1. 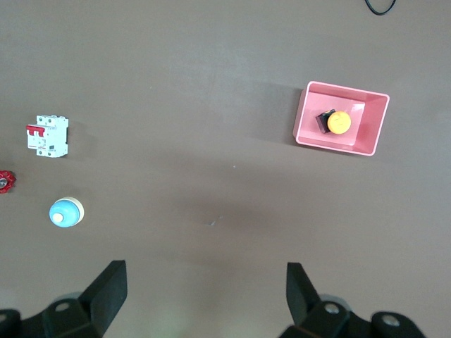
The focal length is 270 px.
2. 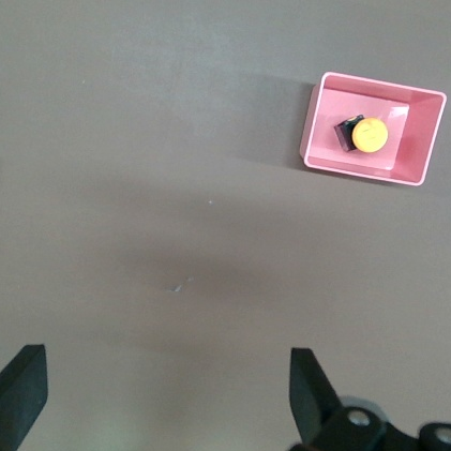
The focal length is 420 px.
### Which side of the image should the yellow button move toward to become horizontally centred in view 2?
left

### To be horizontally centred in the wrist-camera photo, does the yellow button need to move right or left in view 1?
left

